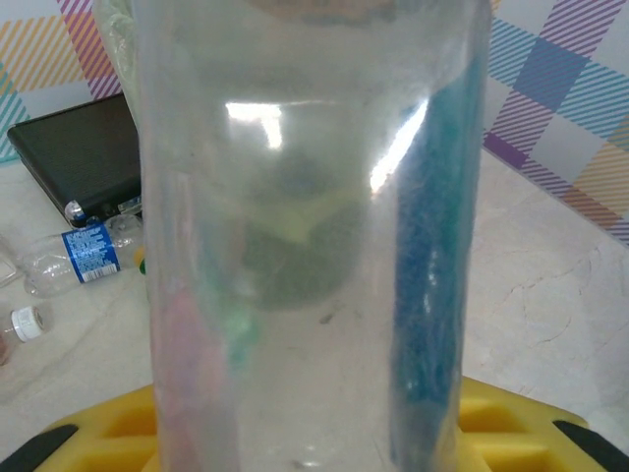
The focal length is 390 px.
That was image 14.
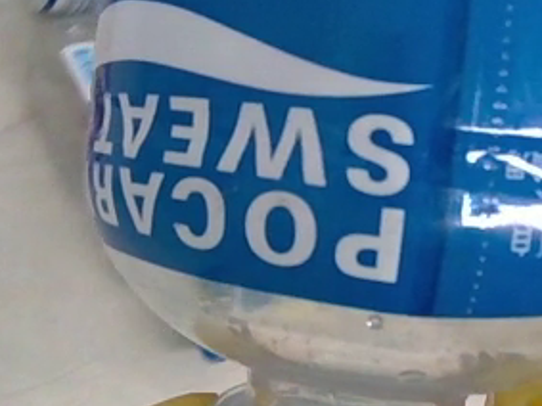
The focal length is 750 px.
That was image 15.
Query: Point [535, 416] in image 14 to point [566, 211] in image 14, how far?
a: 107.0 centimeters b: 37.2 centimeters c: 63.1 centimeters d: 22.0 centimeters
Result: c: 63.1 centimeters
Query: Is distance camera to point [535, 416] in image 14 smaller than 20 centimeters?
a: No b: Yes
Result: b: Yes
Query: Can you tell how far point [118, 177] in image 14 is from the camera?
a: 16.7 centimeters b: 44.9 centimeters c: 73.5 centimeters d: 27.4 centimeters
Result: b: 44.9 centimeters
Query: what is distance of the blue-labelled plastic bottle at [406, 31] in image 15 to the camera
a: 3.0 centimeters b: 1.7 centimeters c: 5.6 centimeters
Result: c: 5.6 centimeters
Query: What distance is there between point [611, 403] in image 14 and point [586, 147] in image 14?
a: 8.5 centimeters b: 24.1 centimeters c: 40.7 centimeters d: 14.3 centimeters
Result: c: 40.7 centimeters
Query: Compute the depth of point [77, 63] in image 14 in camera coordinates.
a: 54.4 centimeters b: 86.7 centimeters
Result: a: 54.4 centimeters
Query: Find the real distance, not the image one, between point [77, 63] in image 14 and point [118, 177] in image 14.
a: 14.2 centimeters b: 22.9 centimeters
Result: b: 22.9 centimeters
